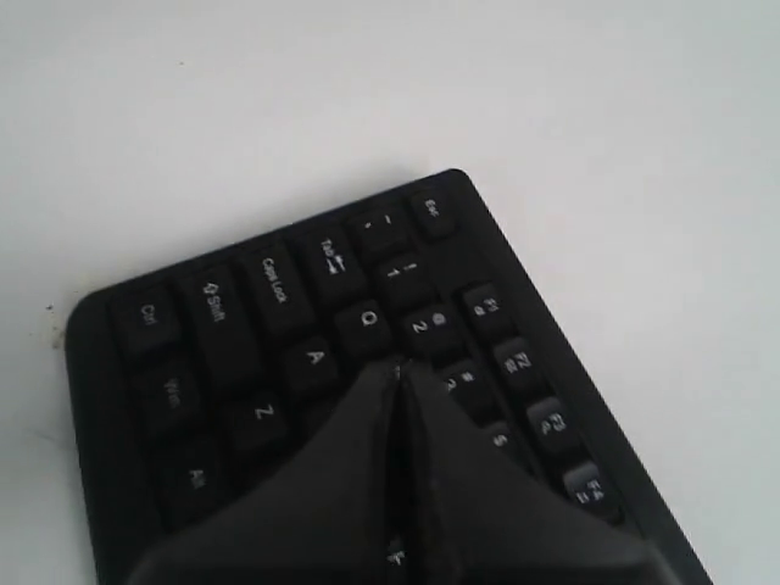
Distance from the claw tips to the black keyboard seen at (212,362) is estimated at 0.074 m.
